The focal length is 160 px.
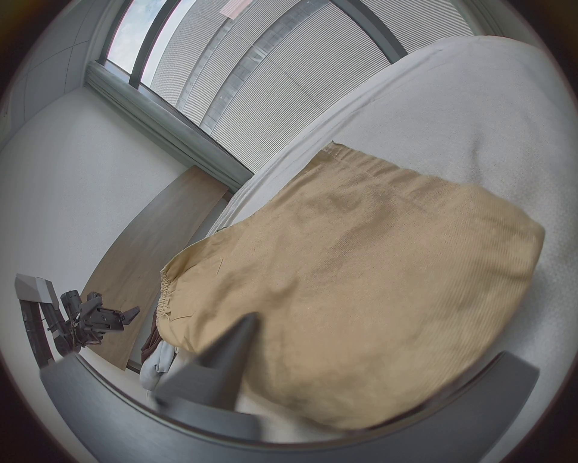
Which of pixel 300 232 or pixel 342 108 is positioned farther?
pixel 342 108

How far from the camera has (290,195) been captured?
254 mm

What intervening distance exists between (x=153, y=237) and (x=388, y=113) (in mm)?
1175

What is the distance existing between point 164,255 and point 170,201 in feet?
1.30

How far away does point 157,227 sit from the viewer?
0.82 metres

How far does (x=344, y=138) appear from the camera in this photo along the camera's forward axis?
22.5 cm

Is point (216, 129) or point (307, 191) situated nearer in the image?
point (307, 191)

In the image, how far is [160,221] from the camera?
84.7 centimetres

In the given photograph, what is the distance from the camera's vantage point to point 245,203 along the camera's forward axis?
0.55 meters

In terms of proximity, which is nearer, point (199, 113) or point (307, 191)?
point (307, 191)

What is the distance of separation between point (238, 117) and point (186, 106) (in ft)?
1.67

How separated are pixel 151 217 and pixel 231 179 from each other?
2.291ft

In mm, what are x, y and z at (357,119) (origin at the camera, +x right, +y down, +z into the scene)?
(130, -211, 239)

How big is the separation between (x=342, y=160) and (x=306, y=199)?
2.91 inches

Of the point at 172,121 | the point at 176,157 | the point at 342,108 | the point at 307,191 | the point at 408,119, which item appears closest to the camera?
the point at 408,119

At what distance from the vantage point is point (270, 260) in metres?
0.16

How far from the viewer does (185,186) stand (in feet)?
3.48

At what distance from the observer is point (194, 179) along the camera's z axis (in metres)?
1.14

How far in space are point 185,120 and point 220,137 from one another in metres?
0.35

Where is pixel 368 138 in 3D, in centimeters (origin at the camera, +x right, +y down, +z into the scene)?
(10.3, -12.0, 16.8)

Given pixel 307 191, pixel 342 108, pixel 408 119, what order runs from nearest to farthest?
1. pixel 408 119
2. pixel 307 191
3. pixel 342 108

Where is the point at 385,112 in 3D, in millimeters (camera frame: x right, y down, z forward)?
(146, -180, 174)

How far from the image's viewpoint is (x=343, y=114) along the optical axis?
0.34 m
